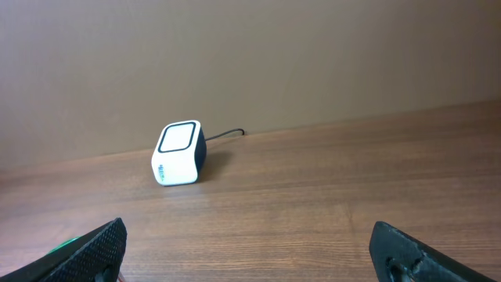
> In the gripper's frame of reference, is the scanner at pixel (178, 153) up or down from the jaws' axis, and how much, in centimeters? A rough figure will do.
The gripper should go 15 centimeters down.
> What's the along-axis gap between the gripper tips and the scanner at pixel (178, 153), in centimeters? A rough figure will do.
Still 36 centimeters.
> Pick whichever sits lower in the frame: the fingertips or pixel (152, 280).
Pixel (152, 280) is lower in the frame.
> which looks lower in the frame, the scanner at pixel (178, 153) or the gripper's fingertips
The gripper's fingertips are lower in the frame.
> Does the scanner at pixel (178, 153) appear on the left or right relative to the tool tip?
I'm going with left.
